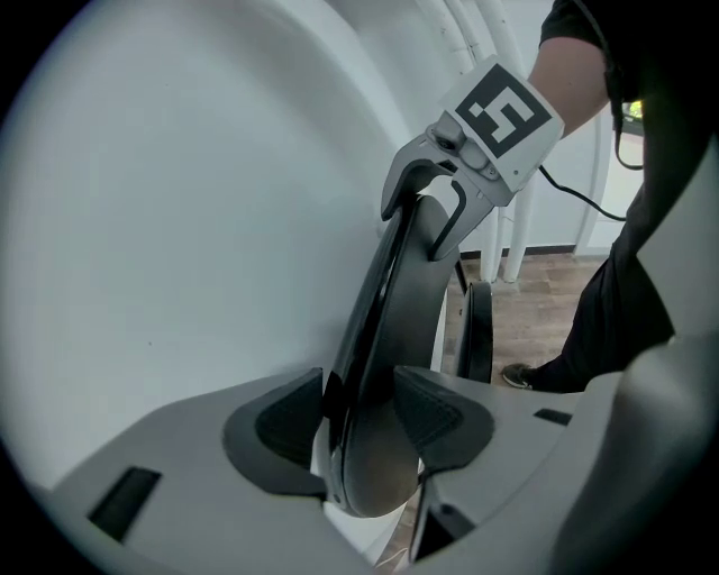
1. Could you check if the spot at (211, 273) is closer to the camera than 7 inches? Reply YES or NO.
YES
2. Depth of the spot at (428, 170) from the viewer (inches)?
6.2 inches
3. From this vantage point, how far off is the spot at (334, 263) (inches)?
7.5 inches
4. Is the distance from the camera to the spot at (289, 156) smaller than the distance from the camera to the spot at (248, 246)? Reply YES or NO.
NO
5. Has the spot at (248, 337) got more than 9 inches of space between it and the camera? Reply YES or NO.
NO
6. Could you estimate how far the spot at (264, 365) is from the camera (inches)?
4.6 inches
